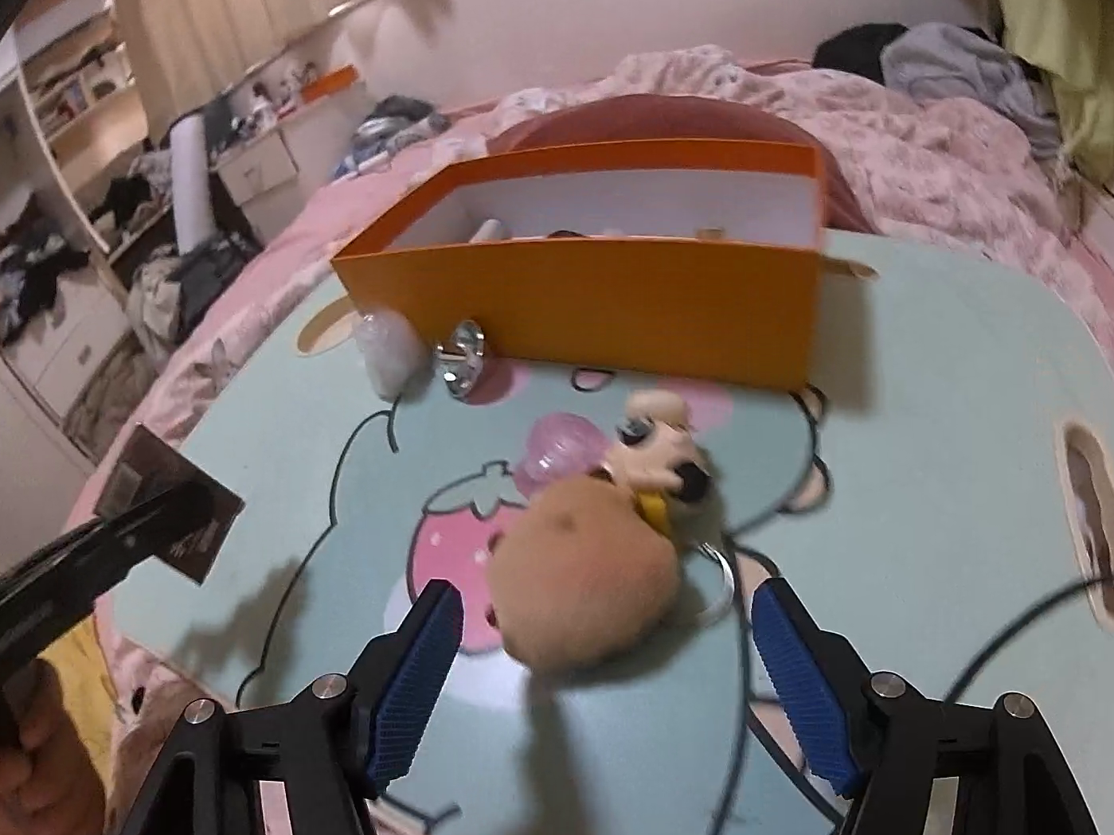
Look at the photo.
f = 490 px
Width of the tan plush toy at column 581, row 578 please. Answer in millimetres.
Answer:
Around 50 millimetres
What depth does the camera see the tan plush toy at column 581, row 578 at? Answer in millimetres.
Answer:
Around 121 millimetres
